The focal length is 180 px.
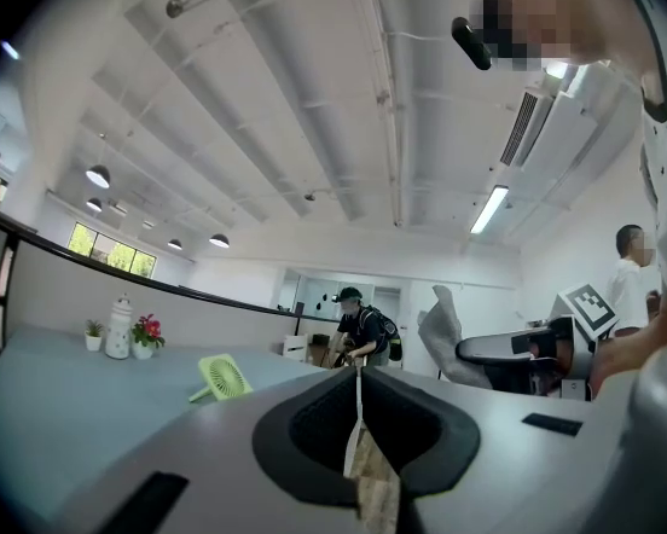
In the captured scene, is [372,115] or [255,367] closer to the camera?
[255,367]

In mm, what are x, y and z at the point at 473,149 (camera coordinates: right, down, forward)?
(1874, -1684, 1858)

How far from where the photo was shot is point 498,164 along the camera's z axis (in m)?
1.766

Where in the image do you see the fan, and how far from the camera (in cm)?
[222, 378], 37.9 cm

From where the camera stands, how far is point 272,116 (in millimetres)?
2299

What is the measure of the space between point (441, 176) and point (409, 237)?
64.51 inches

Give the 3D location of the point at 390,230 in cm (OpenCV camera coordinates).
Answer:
(134.9, -89.0, 415.4)

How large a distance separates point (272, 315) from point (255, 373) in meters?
0.663

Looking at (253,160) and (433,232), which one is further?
(433,232)

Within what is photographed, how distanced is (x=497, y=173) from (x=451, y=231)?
6.245 ft

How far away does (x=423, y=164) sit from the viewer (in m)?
2.464

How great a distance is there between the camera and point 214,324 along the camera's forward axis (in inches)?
33.79

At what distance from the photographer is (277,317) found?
4.404ft

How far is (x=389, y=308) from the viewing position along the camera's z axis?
5294 millimetres

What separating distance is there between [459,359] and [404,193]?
3.314 m

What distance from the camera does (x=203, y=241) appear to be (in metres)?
5.877

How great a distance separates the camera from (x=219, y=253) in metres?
5.593

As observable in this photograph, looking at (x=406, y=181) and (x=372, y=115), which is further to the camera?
(x=406, y=181)
